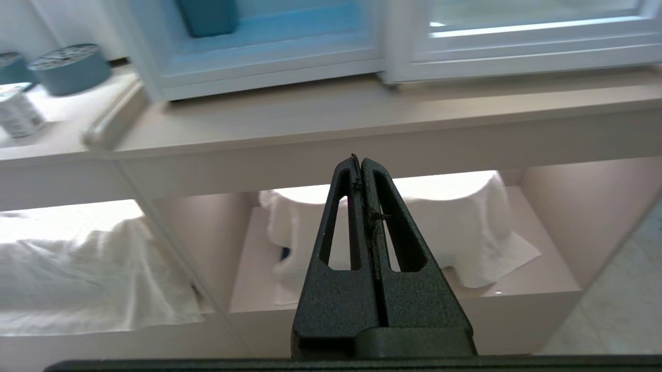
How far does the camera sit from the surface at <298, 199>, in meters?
Around 0.711 m.
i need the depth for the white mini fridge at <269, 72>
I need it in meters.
Around 0.504 m.
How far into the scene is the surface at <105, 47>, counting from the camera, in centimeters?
Around 67.1 cm.
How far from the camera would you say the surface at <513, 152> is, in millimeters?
Around 473 mm.
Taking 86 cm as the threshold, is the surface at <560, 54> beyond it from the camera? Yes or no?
No.
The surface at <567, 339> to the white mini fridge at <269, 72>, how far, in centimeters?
Around 122.1 cm.
